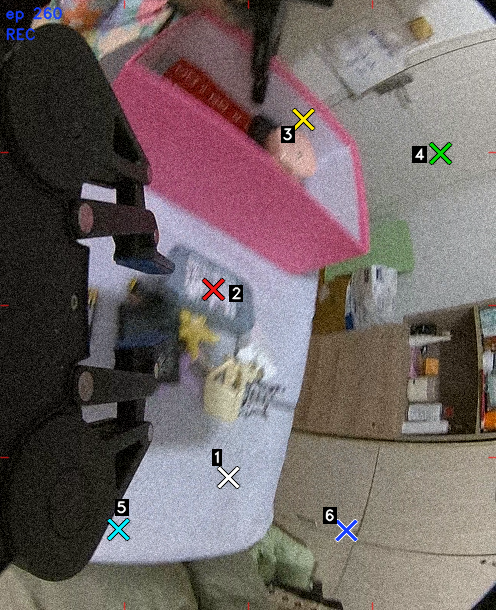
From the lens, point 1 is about 25 centimetres away.
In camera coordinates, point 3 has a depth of 33 centimetres.
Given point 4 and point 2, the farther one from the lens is point 4.
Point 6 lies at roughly 71 centimetres from the camera.
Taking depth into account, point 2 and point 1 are 19 centimetres apart.
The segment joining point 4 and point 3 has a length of 137 centimetres.
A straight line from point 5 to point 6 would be 99 centimetres long.
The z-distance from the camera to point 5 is 17 centimetres.
